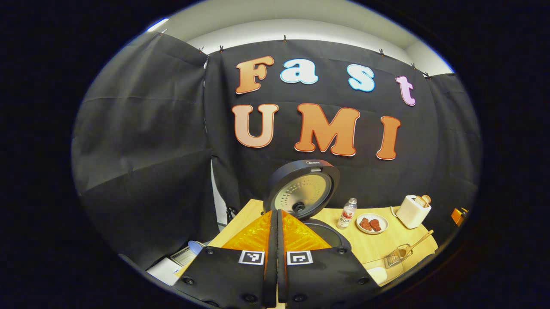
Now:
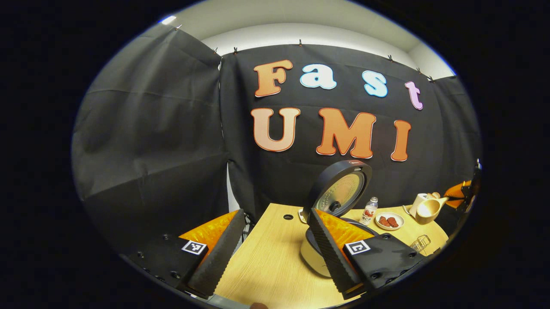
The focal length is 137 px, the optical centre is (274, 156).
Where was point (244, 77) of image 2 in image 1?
[228, 74]
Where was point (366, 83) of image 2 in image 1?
[351, 77]
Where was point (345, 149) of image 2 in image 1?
[325, 146]
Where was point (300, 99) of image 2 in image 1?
[280, 95]
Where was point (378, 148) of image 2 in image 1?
[362, 145]
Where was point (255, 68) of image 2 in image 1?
[237, 66]
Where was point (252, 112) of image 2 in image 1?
[233, 109]
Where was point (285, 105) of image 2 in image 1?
[265, 101]
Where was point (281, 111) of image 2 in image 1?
[260, 108]
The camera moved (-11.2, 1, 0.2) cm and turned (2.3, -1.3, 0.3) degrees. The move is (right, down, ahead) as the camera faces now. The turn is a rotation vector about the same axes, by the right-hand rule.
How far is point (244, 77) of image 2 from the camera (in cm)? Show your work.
In image 1: (228, 74)
Lens distortion: too large to triangulate
Depth by eye ≈ 80.7 cm
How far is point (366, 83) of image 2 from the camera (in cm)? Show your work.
In image 1: (351, 77)
Lens distortion: too large to triangulate
Depth by eye ≈ 61.8 cm
